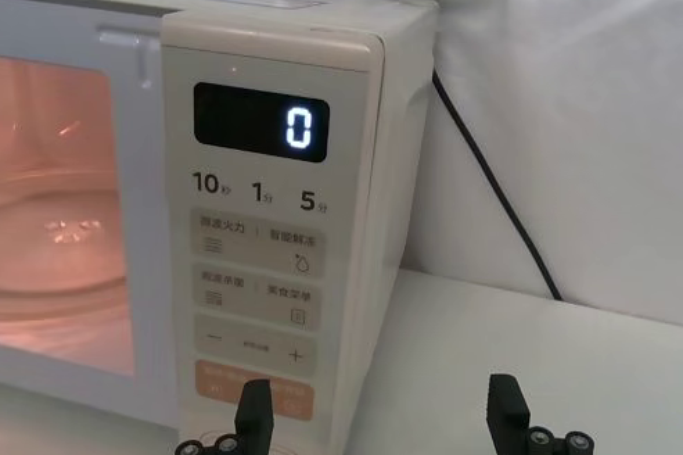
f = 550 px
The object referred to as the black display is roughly 5.2cm long.
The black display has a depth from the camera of 20.3cm.
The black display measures 2.3cm across.
